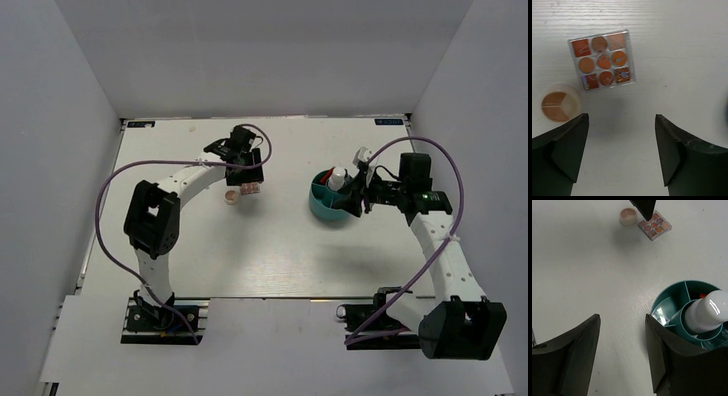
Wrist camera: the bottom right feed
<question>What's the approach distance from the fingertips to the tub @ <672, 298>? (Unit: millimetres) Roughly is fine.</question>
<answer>137</answer>
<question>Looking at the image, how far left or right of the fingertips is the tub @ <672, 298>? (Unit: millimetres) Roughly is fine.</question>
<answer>right 96</answer>
